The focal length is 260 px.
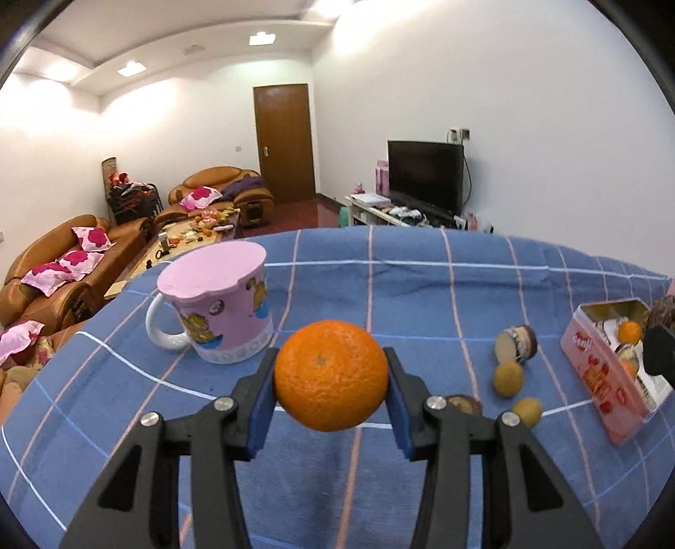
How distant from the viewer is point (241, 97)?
3.025m

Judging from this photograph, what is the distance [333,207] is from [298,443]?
3.806 m

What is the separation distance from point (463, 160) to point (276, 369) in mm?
1587

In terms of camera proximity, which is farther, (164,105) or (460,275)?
(164,105)

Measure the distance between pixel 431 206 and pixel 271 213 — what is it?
6.830 ft

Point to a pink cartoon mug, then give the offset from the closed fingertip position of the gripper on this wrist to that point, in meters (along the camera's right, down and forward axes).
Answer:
[220, 308], offset (-0.083, -0.020, 0.053)

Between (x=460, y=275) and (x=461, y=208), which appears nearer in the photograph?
(x=460, y=275)

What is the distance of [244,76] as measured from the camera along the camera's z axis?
285.2 centimetres

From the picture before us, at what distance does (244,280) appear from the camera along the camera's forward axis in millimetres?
186

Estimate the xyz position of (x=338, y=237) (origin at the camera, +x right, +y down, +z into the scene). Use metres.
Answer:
(0.011, -0.061, 0.304)

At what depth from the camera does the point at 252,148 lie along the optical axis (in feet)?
11.434

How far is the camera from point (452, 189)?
1.360 metres

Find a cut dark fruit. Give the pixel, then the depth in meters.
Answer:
[515,343], 0.171 meters

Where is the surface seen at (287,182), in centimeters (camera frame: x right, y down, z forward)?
(-71.0, -176.1, 398.1)

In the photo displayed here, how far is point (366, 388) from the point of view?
8.8 cm

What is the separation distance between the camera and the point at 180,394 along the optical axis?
0.180 meters

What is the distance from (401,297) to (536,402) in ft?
0.566

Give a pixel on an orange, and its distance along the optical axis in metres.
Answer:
(331, 375), 0.087 metres

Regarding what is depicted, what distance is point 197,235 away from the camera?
1599 millimetres

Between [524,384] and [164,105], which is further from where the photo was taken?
[164,105]
